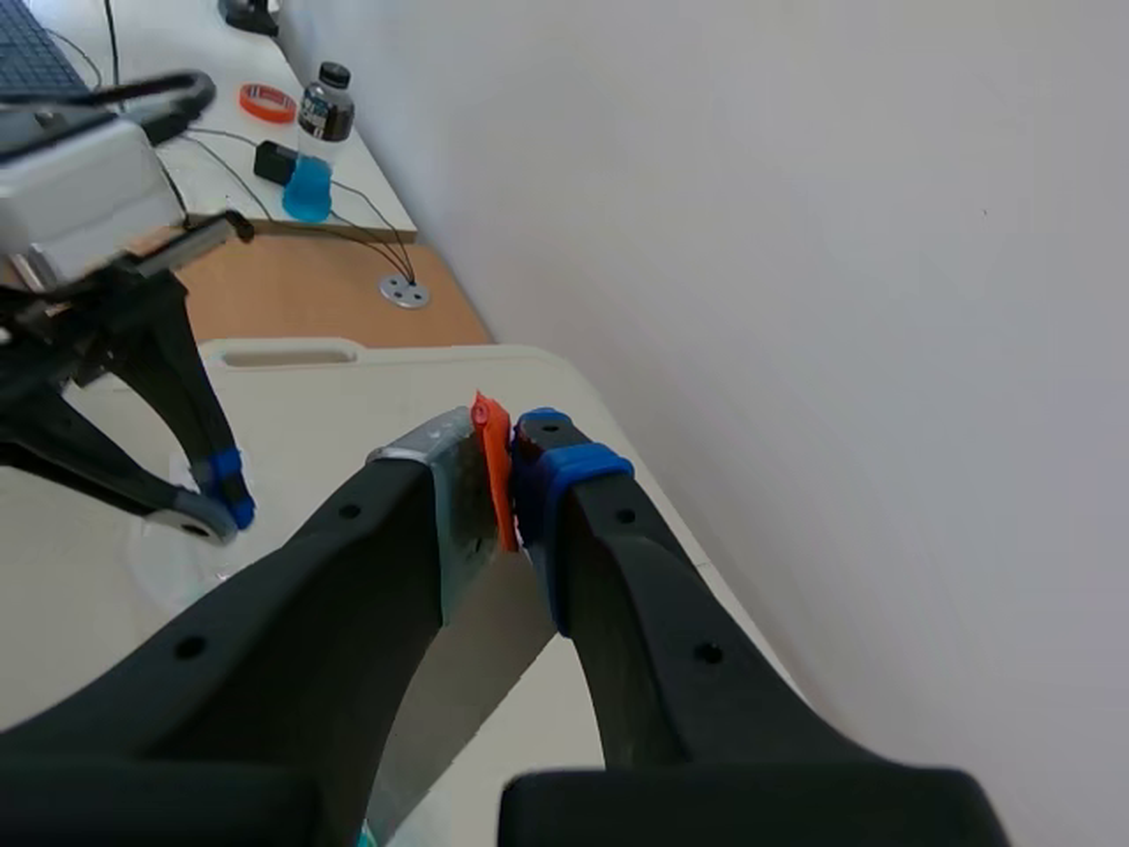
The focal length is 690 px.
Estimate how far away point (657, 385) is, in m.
0.795
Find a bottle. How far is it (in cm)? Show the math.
Pixel: (327, 110)
Opposite edges: (300, 220), (339, 64)
Apparent size = √((339 − 300)² + (220 − 64)²) = 161 px
Physical size ≈ 22.7 cm
Depth = focal length × physical size ÷ apparent size = 690 × 22.7 ÷ 161 = 97.3 cm
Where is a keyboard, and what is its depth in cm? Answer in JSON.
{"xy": [32, 66], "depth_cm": 95.2}
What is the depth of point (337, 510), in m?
0.090
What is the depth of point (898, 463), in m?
0.593
